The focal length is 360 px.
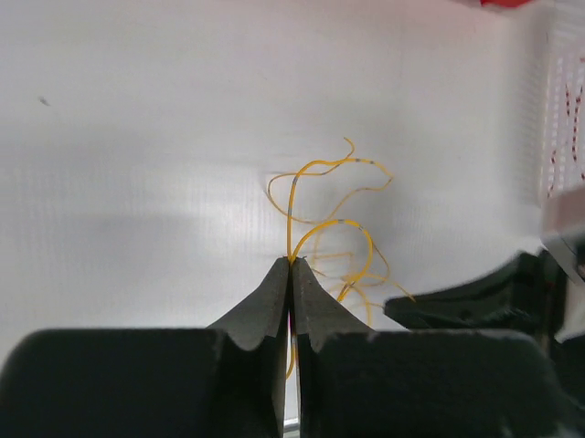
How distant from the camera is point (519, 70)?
41.9 centimetres

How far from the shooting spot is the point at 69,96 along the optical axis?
25.6 centimetres

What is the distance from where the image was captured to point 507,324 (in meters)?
0.227

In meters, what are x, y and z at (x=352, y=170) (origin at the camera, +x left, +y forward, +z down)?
(-0.055, 0.345, -0.052)

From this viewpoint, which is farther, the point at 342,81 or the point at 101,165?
the point at 342,81

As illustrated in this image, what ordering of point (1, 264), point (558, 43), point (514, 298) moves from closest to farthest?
point (514, 298)
point (1, 264)
point (558, 43)

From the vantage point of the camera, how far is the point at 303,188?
1.074ft

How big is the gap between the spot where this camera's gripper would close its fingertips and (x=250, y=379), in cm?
10.2

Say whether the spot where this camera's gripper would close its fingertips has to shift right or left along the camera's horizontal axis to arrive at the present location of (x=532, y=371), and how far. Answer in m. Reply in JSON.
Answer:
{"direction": "right", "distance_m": 0.023}

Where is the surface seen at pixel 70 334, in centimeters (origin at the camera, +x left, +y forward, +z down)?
(2.2, 3.4, 1.1)

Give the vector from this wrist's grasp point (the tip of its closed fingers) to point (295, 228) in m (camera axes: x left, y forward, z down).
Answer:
(-0.002, 0.178, -0.014)

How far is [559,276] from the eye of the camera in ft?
0.727

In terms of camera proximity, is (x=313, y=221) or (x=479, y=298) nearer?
(x=479, y=298)

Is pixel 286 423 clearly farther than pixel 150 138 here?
No

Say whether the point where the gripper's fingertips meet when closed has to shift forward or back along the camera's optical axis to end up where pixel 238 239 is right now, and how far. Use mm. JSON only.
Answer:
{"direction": "forward", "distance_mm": 159}

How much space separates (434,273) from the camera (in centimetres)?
39.1

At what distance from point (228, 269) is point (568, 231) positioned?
23.6cm

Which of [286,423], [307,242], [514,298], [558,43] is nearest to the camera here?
[286,423]

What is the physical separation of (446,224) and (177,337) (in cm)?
40.1

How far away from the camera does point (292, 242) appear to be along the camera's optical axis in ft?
1.074

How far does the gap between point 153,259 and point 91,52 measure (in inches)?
6.29

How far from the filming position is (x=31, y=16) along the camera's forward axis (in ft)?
0.805

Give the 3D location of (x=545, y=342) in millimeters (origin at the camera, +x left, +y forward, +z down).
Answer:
(-152, 216, 72)

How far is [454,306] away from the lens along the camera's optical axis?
0.260m

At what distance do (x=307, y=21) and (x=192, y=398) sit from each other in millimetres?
350

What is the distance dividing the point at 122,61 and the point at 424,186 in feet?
0.986

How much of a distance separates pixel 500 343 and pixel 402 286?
0.360m
